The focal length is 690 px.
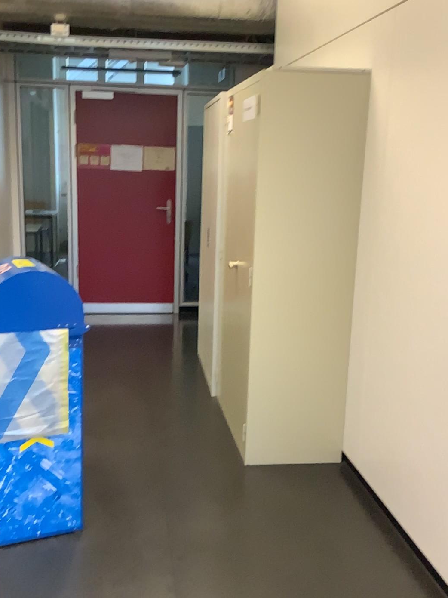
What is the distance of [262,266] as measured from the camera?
3.24m

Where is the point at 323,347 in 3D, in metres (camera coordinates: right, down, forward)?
(0.49, 0.24, 3.38)

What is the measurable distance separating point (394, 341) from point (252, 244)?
791 mm

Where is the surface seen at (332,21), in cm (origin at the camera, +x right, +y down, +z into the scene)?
(58, -148, 368)

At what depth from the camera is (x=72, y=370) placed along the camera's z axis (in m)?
2.62

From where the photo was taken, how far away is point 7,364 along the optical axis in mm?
2535

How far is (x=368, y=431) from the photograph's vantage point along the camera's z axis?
3219mm

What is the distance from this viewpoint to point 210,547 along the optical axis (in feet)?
8.76

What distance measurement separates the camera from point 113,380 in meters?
4.66

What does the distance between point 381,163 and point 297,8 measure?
1877mm

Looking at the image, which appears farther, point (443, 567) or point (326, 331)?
point (326, 331)

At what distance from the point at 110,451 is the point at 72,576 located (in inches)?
44.0

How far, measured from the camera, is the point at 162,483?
3.20m

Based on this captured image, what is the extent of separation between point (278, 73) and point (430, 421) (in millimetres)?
1684

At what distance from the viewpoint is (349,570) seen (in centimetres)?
256

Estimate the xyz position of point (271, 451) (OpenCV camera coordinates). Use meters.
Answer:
(0.24, 0.76, 3.45)

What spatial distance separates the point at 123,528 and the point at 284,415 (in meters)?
1.02

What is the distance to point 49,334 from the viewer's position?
8.40 feet

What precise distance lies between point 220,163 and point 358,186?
130 cm
